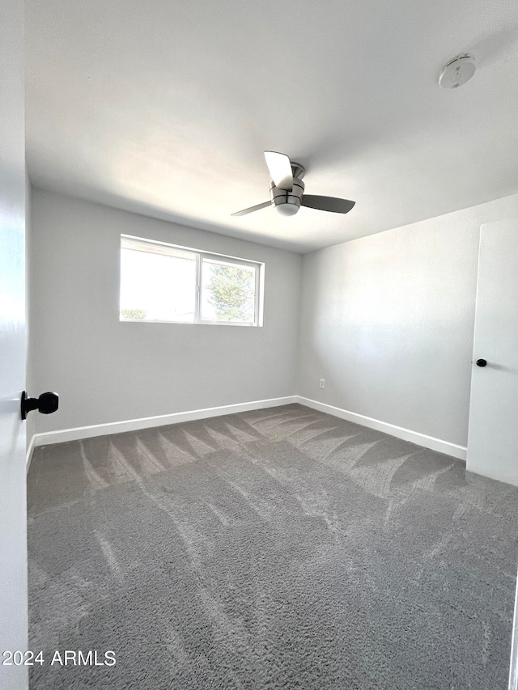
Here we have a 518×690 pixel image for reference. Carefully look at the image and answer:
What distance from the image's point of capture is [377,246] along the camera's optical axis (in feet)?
11.1

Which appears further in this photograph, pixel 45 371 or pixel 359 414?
pixel 359 414

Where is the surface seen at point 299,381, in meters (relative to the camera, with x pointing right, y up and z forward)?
(0.66, -0.59, 4.52)

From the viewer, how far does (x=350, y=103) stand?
4.86ft

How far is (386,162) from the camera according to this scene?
196 centimetres

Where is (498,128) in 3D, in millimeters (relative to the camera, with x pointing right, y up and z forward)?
(1357, 1227, 1580)

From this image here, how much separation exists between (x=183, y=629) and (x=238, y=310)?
3.29 m

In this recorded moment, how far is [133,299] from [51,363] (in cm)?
102

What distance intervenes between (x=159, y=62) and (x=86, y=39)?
30 cm

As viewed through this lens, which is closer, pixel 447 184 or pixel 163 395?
pixel 447 184

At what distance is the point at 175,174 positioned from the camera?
2.22 metres

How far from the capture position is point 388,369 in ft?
10.9

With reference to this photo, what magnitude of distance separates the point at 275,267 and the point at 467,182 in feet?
7.91

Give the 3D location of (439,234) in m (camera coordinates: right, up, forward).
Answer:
(1.85, 1.13, 2.85)

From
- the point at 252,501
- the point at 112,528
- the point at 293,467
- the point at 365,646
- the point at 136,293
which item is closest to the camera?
the point at 365,646

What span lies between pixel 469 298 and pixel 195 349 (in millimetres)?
2987

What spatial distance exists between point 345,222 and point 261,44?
2035mm

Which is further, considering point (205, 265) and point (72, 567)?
point (205, 265)

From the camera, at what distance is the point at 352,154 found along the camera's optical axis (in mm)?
1893

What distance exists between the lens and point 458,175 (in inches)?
82.4

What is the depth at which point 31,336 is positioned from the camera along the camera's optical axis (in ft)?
8.34

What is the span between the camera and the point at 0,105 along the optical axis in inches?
18.1

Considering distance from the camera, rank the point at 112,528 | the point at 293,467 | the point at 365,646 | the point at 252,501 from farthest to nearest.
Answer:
the point at 293,467, the point at 252,501, the point at 112,528, the point at 365,646
